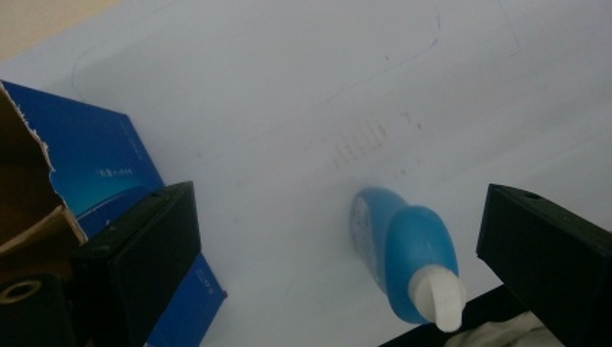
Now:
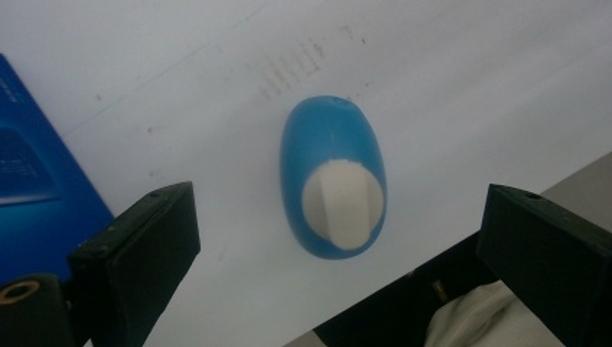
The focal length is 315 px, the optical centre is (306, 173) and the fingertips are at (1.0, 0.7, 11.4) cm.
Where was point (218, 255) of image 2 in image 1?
[283, 291]
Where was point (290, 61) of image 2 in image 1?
[359, 138]
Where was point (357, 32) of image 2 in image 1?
[414, 119]
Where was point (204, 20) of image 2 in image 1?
[291, 99]
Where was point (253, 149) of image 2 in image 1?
[321, 208]
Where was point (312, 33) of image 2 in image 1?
[378, 117]
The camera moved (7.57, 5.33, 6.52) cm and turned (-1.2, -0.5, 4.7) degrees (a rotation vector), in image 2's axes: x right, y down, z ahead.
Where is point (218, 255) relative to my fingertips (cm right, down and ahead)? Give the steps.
Same point in image 1: (283, 291)
Lens distortion: small
With the camera's turn undone = (283, 291) rotated by (1.2, 0.5, -4.7) degrees = (295, 285)
Parallax in x = 295 - 218 = 77 px
Pixels from centre = 295 - 306 = -11 px
Depth = (focal length × move right - pixels from centre × move ahead) / parallax = (315 × 7.57 - (-11) × 6.52) / 77 = (2384.55 - (-71.72)) / 77 = 2456.27 / 77 = 31.9 cm
Right of the camera = (x - centre x) × depth / focal length = (218 - 306) × 31.9 / 315 = -8.9 cm
Down from the camera = (y - centre y) × depth / focal length = (255 - 173) × 31.9 / 315 = 8.3 cm
From the fingertips = (right, down, depth) - fingertips = (-8.9, 8.3, 31.9) - (1.0, 0.7, 11.4) = (-9.9, 7.6, 20.5) cm
Between the fingers? no
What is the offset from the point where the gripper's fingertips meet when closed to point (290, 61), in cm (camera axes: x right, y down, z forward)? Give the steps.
Same point in image 1: (359, 138)
Lens distortion: small
With the camera's turn undone = (359, 138) rotated by (1.2, 0.5, -4.7) degrees = (359, 127)
Parallax in x = 359 - 290 = 69 px
Pixels from centre = 359 - 306 = 53 px
Depth = (focal length × move right - pixels from centre × move ahead) / parallax = (315 × 7.57 - 53 × 6.52) / 69 = (2384.55 - 345.56) / 69 = 2038.99 / 69 = 29.6 cm
Right of the camera = (x - centre x) × depth / focal length = (290 - 306) × 29.6 / 315 = -1.5 cm
Down from the camera = (y - centre y) × depth / focal length = (61 - 173) × 29.6 / 315 = -10.5 cm
From the fingertips = (right, down, depth) - fingertips = (-1.5, -10.5, 29.6) - (1.0, 0.7, 11.4) = (-2.5, -11.2, 18.2) cm
Between the fingers? no
